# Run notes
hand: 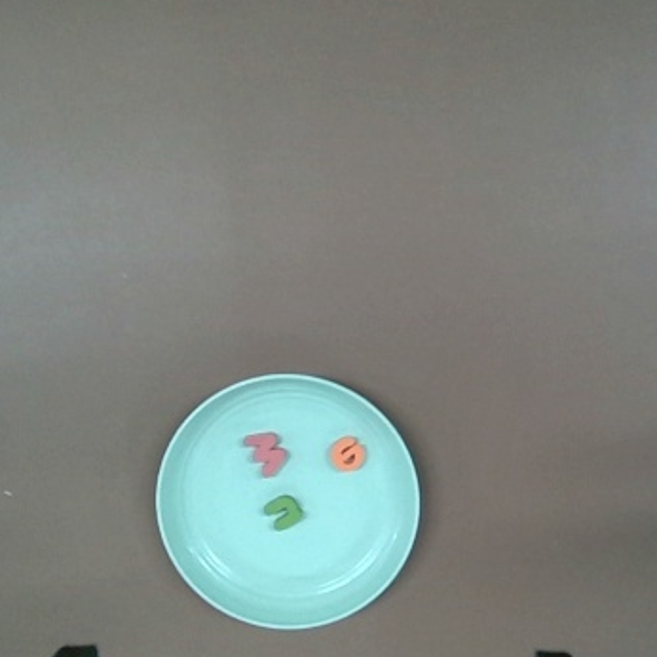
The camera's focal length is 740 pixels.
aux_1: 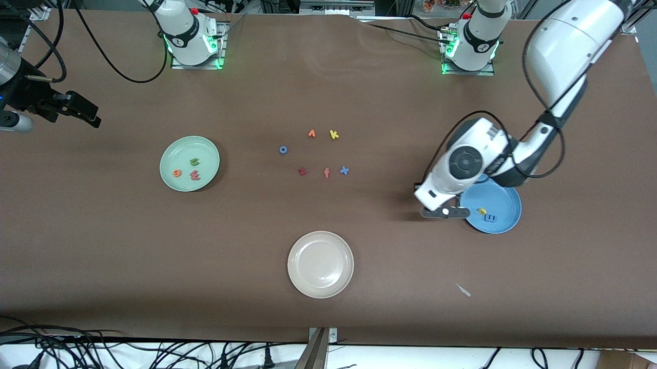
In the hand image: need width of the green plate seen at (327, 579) 7.8 inches
